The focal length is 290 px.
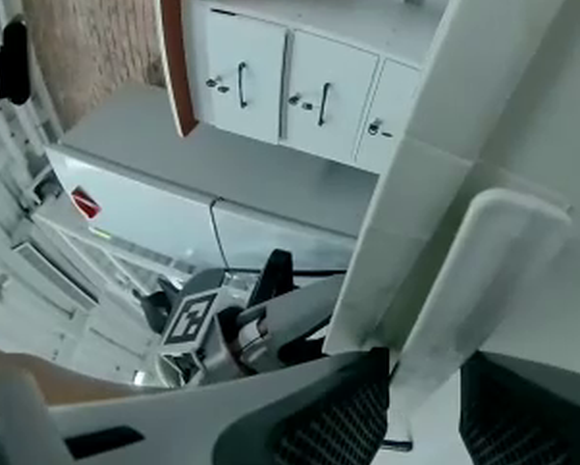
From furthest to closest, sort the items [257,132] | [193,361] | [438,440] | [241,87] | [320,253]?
[320,253] > [257,132] > [241,87] > [438,440] > [193,361]

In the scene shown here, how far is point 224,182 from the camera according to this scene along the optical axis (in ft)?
3.525

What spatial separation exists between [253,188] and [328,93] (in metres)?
0.540

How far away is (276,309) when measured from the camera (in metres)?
0.236

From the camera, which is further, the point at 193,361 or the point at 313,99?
the point at 313,99

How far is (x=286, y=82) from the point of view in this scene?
0.598m

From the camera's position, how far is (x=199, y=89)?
2.303ft

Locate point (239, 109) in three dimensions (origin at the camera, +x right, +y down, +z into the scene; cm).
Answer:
(-13.3, -28.6, 69.8)

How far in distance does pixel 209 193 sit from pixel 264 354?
0.870 meters

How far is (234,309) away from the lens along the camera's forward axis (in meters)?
0.264

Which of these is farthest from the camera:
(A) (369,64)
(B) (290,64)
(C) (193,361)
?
(B) (290,64)

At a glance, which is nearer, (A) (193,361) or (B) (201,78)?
(A) (193,361)

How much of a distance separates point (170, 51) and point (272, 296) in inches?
22.84

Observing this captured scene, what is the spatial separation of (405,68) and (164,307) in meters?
1.508

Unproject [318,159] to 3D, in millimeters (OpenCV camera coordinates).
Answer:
(106, -293, 1168)

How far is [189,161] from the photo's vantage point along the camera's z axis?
3.678 ft

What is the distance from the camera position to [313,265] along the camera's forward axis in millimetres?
1112

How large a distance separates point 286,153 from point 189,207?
41.1cm

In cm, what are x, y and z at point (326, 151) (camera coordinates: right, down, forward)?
(8.4, -20.2, 72.1)

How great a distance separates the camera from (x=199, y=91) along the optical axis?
70.6 centimetres

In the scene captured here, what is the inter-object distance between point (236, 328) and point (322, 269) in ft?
2.863

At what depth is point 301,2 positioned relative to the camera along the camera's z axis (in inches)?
21.71

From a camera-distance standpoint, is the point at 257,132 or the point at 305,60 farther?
the point at 257,132
